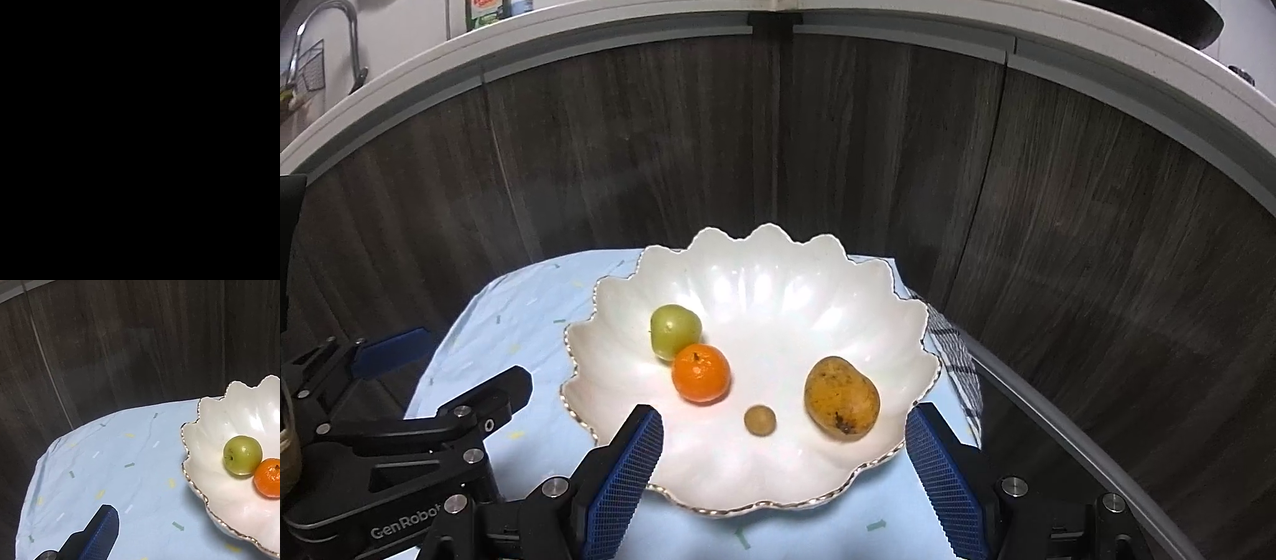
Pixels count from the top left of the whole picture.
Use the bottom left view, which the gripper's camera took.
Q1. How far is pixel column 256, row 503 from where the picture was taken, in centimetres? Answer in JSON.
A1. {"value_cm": 24.4}

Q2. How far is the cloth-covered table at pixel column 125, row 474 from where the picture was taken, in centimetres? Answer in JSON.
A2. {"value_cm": 33.4}

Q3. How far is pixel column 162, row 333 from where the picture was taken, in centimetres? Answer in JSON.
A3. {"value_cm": 51.1}

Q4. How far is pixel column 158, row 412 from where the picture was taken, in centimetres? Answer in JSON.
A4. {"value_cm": 43.1}

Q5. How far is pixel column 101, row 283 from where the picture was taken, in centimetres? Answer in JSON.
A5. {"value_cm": 39.4}

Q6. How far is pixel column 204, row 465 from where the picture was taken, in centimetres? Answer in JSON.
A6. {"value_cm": 27.6}

